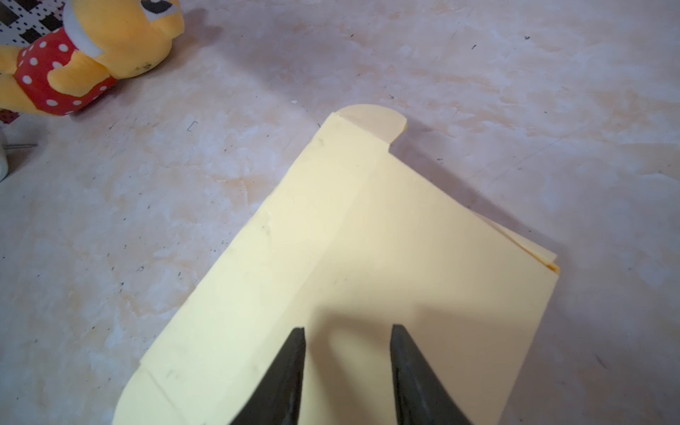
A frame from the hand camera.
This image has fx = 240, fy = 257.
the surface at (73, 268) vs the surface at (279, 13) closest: the surface at (73, 268)
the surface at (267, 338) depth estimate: 3.9 inches
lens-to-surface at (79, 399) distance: 6.9 inches
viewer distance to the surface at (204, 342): 3.9 inches
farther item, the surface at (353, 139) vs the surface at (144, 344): the surface at (144, 344)
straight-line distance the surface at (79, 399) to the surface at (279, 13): 16.1 inches
